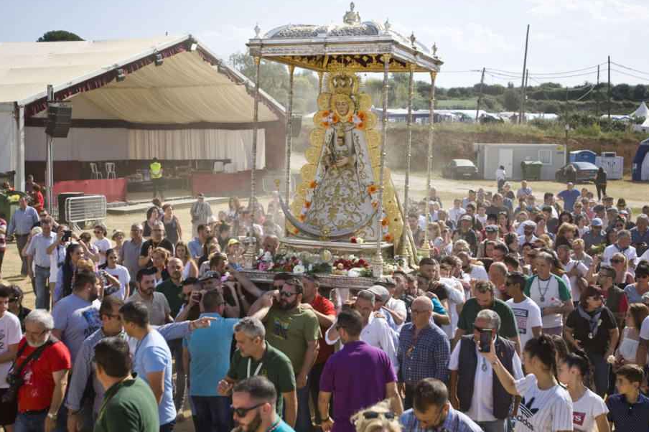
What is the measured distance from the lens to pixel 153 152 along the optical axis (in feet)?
113

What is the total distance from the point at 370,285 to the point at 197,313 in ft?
8.52

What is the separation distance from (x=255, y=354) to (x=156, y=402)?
2.33 feet

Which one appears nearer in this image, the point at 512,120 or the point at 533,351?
the point at 533,351

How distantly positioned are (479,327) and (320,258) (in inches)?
177

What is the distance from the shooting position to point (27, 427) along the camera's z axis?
5189 mm

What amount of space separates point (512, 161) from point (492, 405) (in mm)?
37033

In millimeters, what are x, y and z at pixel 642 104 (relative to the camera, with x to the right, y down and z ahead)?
(26705, -9388, 60400)

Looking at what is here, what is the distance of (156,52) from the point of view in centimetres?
2219

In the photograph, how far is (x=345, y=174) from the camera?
10305mm

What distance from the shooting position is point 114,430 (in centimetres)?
377

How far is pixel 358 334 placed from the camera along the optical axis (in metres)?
4.99

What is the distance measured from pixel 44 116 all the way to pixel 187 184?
20.6 ft

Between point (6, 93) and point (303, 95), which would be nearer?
point (6, 93)

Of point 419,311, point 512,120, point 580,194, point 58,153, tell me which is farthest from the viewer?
point 512,120

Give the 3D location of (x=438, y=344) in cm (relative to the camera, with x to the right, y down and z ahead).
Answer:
(88, 100, 557)

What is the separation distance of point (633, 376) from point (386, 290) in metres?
2.12

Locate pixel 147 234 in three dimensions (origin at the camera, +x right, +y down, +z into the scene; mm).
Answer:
(-2922, 302, 11783)

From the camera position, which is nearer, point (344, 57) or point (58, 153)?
point (344, 57)

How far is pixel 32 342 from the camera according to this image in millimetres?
5154

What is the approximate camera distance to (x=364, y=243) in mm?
9657

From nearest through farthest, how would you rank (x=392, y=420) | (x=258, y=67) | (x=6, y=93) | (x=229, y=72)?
(x=392, y=420) → (x=258, y=67) → (x=6, y=93) → (x=229, y=72)

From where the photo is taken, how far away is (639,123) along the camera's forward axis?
55.5 m
